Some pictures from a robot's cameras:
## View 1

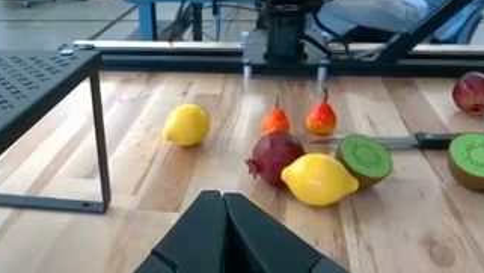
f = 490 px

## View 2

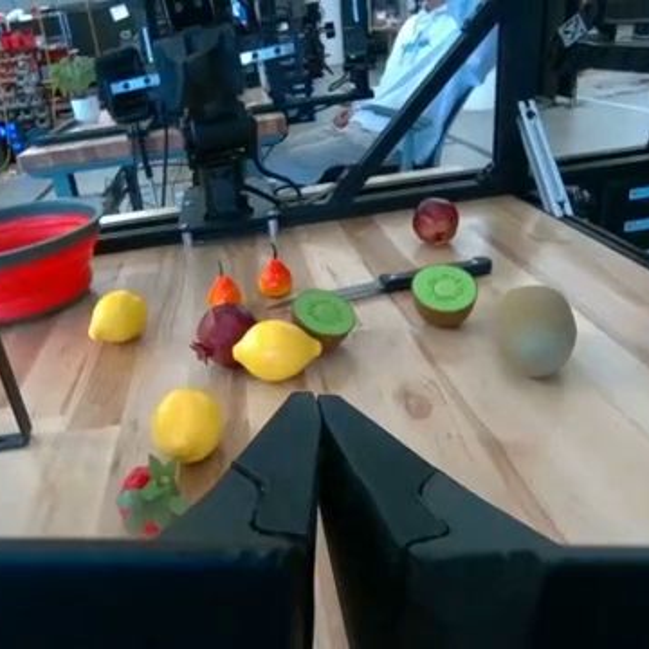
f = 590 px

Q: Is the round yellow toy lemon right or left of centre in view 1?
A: Right
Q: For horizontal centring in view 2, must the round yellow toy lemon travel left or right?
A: Right
